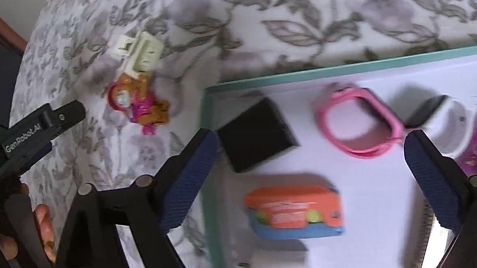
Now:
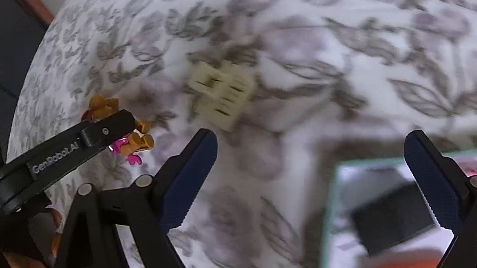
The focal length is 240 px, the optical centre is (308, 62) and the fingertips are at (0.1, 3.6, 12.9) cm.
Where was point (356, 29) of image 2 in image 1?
out of view
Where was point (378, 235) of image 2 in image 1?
[244, 154]
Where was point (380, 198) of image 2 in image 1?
[238, 116]
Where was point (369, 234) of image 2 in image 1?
[235, 154]
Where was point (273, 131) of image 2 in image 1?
[174, 77]
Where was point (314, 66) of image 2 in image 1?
[204, 22]
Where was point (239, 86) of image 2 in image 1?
[150, 49]
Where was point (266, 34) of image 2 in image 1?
[171, 6]
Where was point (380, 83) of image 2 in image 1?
[253, 26]
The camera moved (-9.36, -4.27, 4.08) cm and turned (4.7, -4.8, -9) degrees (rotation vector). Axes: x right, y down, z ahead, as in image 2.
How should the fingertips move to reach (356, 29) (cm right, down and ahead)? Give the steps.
Same point in image 1: out of view, so can't triangulate
Depth ≈ 22.1 cm
Right of the camera = (x - centre x) × depth / focal length = (356 - 308) × 22.1 / 240 = 4.4 cm
Down from the camera = (y - centre y) × depth / focal length = (29 - 62) × 22.1 / 240 = -3.0 cm
Offset = (right, down, depth) - fingertips = (4.4, -3.0, 22.1) - (0.1, 3.6, 12.9) = (4.3, -6.6, 9.2) cm
Between the fingers? no
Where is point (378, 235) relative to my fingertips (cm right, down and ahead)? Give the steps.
Same point in image 1: (244, 154)
Lens distortion: too large to triangulate
Depth ≈ 12.1 cm
Right of the camera ≈ 4.5 cm
Down from the camera ≈ 11.2 cm
Offset = (right, down, depth) - fingertips = (4.5, 11.2, 12.1) - (0.1, 3.6, 12.9) = (4.4, 7.6, -0.8) cm
Between the fingers? no
